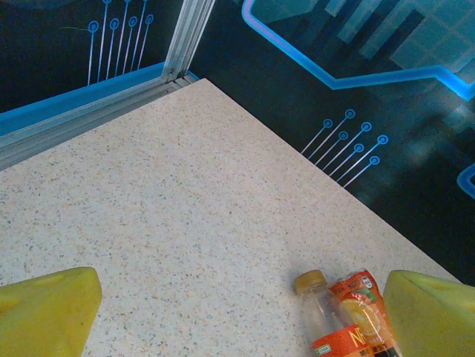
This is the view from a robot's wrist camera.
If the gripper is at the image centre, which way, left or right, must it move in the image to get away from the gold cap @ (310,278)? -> Left
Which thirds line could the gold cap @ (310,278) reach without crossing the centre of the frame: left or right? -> Right
